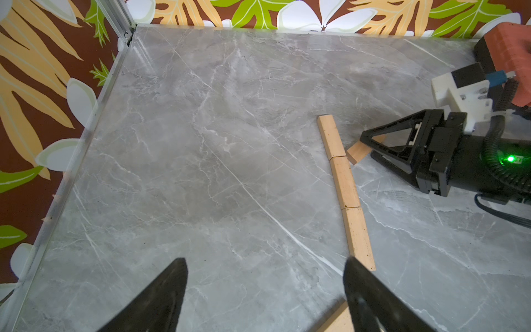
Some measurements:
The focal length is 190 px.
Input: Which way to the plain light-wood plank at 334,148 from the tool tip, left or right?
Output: Right.
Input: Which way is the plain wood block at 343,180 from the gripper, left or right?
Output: Right.
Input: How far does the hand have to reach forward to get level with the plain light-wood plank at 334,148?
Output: 219 millimetres.
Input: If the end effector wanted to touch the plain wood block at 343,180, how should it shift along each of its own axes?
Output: Right: 121 millimetres, down: 61 millimetres, forward: 179 millimetres.
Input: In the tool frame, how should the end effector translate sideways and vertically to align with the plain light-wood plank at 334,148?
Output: Right: 115 millimetres, down: 28 millimetres.
